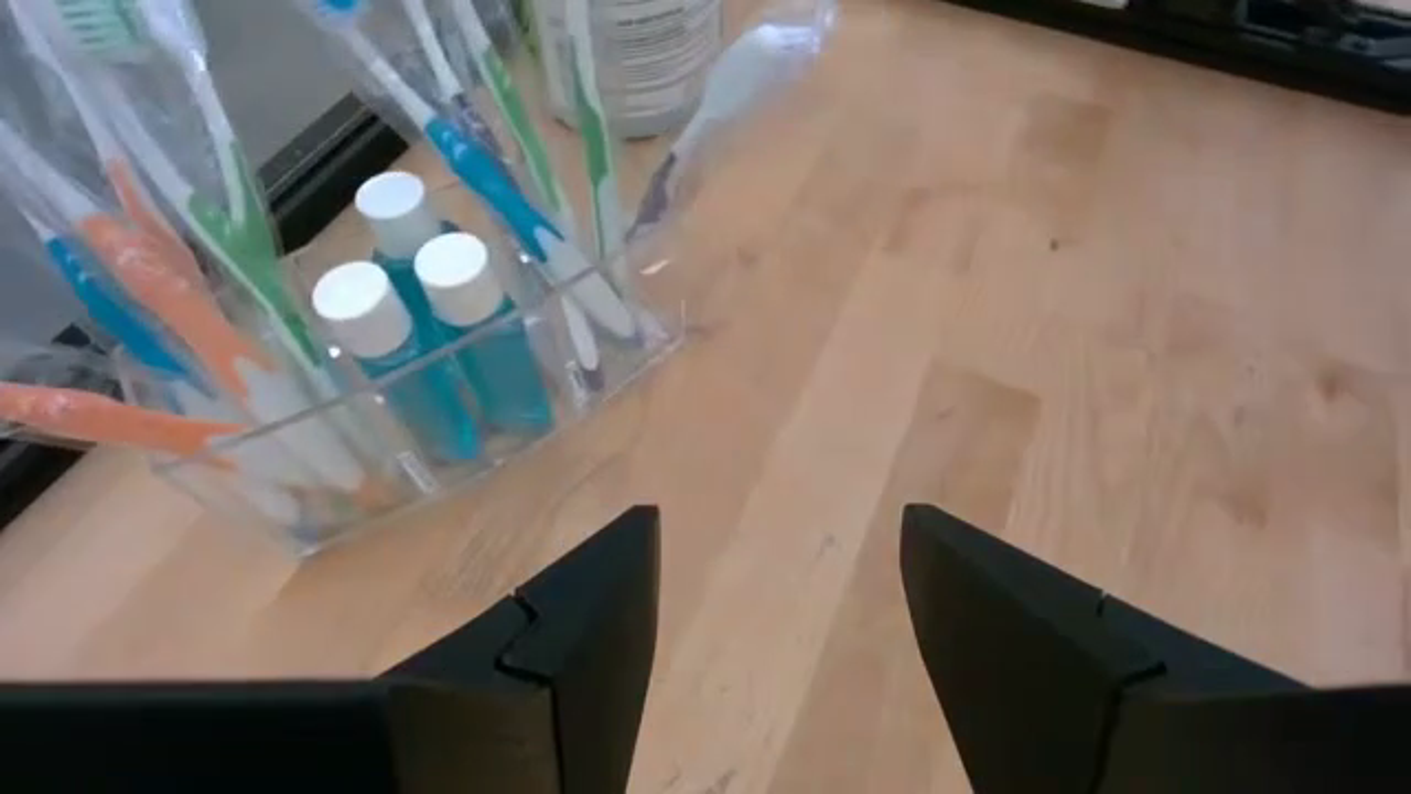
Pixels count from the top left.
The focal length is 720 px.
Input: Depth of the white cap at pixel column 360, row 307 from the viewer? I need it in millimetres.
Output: I'd say 209mm.
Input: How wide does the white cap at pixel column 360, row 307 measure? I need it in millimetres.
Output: 21mm, roughly.
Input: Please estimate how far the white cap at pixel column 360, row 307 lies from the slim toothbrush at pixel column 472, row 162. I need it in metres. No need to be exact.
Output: Just about 0.06m.
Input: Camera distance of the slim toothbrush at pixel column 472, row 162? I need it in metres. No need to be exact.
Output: It's 0.24m away.
